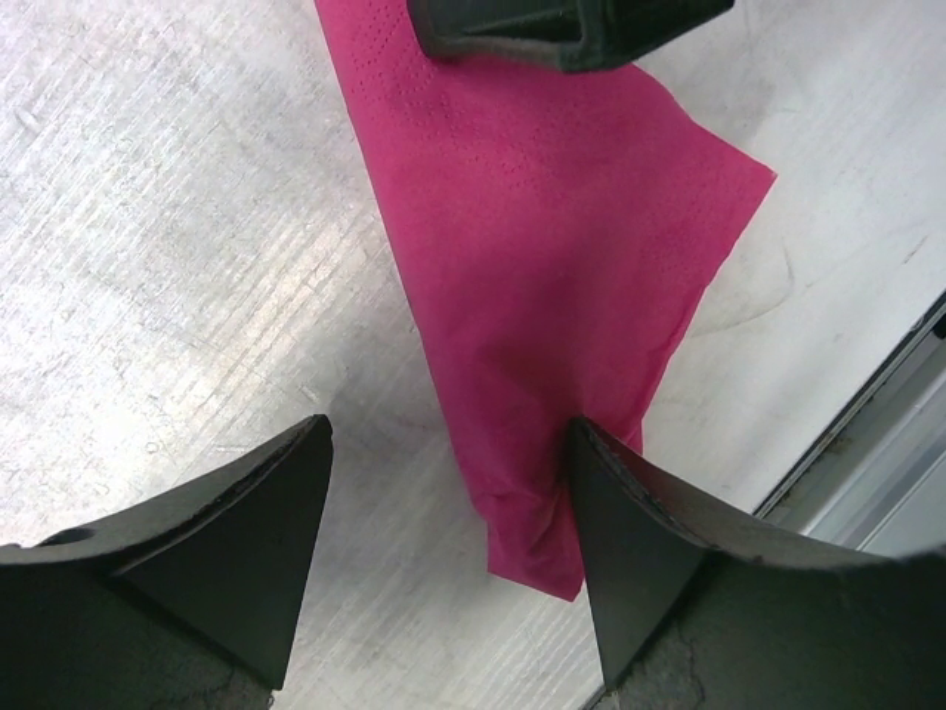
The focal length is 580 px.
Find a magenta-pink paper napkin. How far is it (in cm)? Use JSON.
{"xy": [563, 213], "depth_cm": 13.6}
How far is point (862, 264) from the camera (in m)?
0.163
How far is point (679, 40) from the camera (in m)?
0.151
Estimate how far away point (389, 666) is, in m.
0.167
